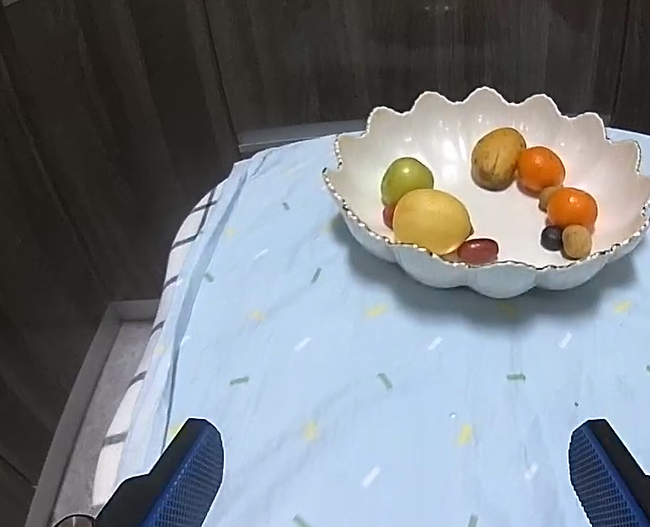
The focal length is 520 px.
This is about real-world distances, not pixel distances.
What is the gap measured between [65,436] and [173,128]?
0.593 metres

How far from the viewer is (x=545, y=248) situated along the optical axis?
40.7cm

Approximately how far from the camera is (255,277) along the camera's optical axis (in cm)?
43.5

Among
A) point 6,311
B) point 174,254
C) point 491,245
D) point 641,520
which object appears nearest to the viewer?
point 641,520

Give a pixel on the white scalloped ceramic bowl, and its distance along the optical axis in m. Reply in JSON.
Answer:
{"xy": [491, 276], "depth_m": 0.325}

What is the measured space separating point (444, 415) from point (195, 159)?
25.19 inches

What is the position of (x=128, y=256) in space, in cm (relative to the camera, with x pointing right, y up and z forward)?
(-39.2, 1.6, 97.5)

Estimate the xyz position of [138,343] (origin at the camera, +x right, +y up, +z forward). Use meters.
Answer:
(-0.418, -0.171, 1.087)

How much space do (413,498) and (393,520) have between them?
0.060ft

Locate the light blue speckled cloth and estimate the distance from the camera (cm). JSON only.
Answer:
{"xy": [444, 473], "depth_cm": 28.1}

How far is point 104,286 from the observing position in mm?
1039

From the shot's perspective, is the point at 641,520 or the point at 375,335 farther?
the point at 375,335

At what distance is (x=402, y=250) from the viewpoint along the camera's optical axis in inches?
13.50

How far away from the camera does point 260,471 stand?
0.979ft

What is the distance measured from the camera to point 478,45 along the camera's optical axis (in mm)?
649

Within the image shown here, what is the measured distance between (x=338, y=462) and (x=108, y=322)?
35.77 inches

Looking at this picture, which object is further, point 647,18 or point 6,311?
point 6,311

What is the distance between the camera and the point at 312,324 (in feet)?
1.275

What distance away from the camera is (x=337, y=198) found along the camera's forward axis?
411 millimetres
